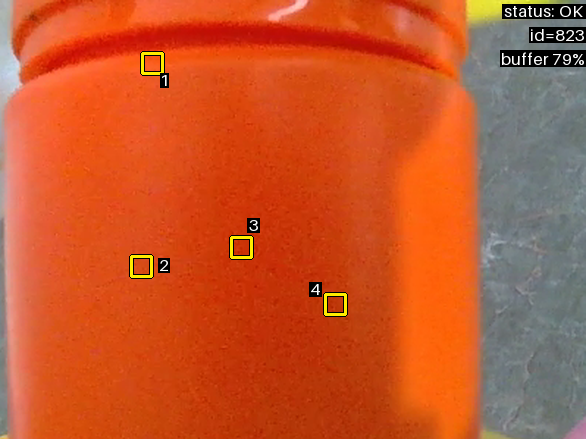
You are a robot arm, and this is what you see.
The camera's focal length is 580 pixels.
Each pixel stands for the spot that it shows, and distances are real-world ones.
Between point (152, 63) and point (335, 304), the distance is 1.1 inches.
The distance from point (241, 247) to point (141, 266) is 0.4 inches.
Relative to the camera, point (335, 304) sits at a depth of 2.0 inches.
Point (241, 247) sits 2.0 inches from the camera.
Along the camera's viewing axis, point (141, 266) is 2.0 inches out.
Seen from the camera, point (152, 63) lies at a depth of 2.0 inches.
